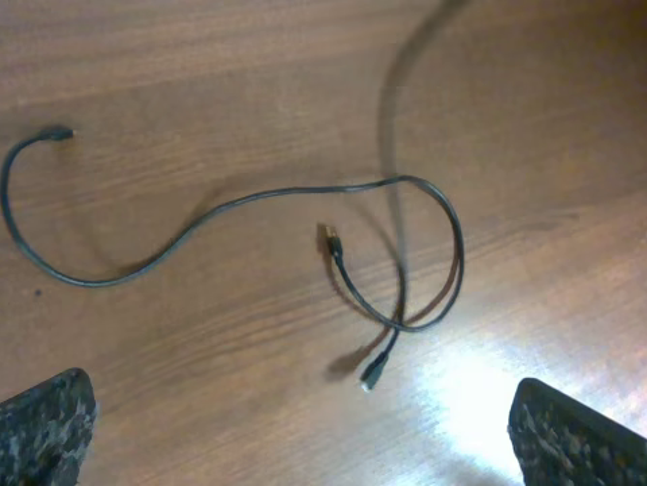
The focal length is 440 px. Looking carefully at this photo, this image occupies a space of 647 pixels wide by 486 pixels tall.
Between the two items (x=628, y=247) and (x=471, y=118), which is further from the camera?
(x=628, y=247)

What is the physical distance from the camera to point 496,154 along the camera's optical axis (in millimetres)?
544

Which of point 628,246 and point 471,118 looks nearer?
point 471,118

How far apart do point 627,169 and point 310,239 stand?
481 mm

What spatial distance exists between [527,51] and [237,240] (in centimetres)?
47.8

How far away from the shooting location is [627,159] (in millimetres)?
621

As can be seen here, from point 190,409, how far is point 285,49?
1.234 feet

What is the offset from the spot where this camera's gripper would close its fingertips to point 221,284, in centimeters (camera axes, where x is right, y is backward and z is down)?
(-9.1, -30.8, 0.4)

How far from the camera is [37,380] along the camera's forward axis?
34.0 cm

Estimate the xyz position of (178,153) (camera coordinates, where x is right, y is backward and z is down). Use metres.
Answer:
(-0.139, -0.415, -0.086)

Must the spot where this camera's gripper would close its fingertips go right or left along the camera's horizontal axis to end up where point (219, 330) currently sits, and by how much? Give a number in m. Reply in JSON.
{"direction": "left", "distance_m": 0.091}

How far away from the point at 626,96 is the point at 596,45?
87 millimetres

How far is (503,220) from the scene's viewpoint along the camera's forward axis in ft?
1.725

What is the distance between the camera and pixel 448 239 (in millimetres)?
495

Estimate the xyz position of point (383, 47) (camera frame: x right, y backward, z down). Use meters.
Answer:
(0.071, -0.519, -0.231)

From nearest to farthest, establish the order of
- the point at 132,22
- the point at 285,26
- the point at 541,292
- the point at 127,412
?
the point at 127,412, the point at 132,22, the point at 285,26, the point at 541,292

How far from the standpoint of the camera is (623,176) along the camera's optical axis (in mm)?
612

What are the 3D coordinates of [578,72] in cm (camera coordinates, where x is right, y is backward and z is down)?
(36.1, -62.5, -24.1)

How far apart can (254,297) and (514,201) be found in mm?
338

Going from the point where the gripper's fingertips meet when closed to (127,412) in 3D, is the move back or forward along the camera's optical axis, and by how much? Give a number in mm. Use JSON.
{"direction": "forward", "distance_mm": 262}

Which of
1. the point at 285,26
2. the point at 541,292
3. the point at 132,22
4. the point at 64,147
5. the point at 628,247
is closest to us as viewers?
the point at 64,147

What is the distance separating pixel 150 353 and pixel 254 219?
0.502 feet

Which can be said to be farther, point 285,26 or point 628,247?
point 628,247

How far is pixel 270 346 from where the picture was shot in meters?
0.406

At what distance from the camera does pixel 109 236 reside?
0.379m

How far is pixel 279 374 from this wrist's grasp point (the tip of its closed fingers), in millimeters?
323

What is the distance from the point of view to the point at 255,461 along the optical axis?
382mm
